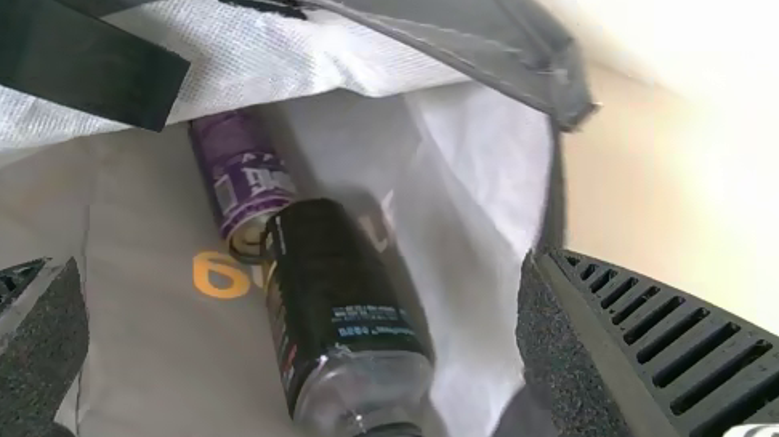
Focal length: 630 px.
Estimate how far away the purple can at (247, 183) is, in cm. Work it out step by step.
Real span: about 5.3 cm
Endpoints: (209, 196), (285, 171)
Span in pixels = sqrt((285 - 209)^2 + (196 - 171)^2) = 80 px
Distance from the camera = focal length * real span / span in pixels = 630 * 5.3 / 80 = 41.7 cm
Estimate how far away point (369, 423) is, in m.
0.29
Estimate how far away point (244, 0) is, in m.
0.17
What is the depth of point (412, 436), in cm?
28.6
